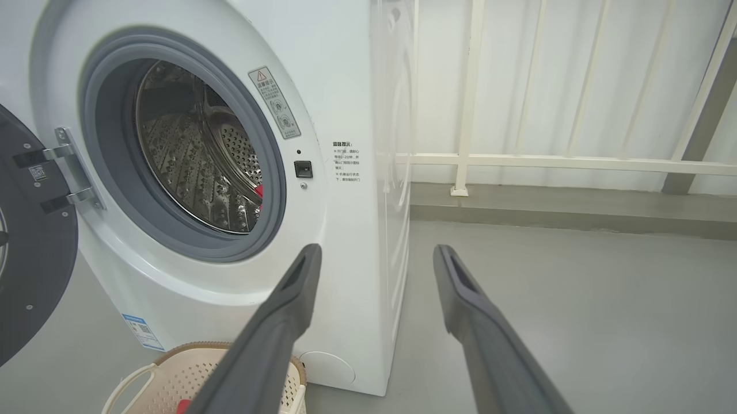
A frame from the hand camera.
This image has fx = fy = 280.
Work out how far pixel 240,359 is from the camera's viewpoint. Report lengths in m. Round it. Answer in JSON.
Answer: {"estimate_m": 0.06}
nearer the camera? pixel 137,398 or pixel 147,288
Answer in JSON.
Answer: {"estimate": "pixel 137,398"}
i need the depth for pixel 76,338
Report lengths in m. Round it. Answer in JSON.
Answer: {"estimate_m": 0.70}
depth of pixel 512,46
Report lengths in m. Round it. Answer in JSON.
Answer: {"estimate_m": 0.97}
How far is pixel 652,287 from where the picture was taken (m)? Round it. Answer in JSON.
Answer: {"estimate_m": 0.72}
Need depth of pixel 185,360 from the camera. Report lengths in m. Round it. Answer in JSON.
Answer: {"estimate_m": 0.49}
